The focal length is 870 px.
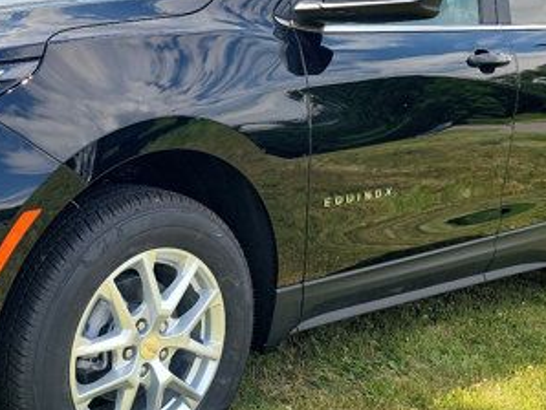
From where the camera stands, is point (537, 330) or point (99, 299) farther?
point (537, 330)

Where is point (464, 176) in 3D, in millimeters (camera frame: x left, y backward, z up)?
(-695, -3340, 107)

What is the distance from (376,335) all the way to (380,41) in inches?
52.4

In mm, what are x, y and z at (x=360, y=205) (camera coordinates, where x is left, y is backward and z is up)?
(-279, -2923, -2)

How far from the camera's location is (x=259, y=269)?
2.76 m

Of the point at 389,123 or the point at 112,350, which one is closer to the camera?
the point at 112,350

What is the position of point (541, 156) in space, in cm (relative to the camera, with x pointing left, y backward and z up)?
(-108, -375, 20)

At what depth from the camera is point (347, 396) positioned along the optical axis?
3057 millimetres

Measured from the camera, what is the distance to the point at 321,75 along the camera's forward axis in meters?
2.74

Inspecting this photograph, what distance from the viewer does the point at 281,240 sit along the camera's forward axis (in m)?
2.71

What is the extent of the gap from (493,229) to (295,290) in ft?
3.77

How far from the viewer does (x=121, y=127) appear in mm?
2213

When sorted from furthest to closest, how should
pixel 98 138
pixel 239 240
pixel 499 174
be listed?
pixel 499 174, pixel 239 240, pixel 98 138

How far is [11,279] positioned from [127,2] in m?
0.86

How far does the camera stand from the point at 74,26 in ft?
7.31

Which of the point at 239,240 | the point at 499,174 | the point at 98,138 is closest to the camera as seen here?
the point at 98,138

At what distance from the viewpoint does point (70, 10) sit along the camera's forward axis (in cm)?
230

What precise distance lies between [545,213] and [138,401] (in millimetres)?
2168

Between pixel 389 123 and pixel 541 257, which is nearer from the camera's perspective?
pixel 389 123

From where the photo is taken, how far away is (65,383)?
2.18 metres

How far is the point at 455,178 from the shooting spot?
3297 mm

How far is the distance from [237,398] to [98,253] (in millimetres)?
988

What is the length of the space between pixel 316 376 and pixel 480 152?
1035 mm
